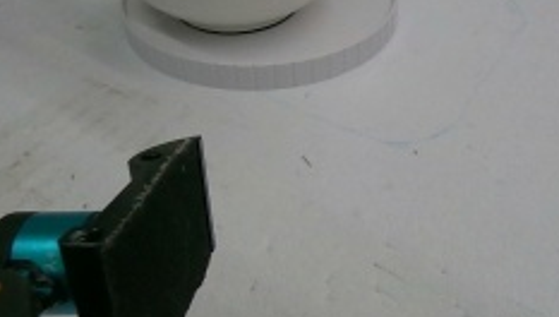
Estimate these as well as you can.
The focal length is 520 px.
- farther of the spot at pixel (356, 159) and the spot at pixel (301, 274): the spot at pixel (356, 159)
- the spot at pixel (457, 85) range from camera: 27.6 centimetres
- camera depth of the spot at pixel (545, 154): 23.4 centimetres
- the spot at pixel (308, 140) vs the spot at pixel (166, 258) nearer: the spot at pixel (166, 258)
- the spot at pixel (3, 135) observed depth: 27.0 centimetres
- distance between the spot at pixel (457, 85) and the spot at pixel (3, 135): 22.9 centimetres
